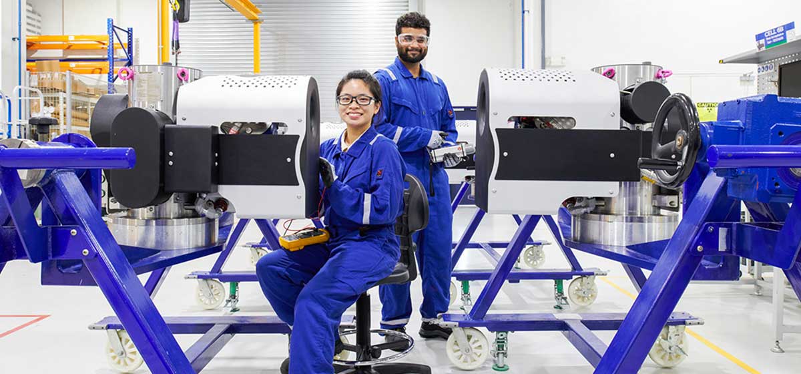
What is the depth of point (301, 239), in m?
1.976
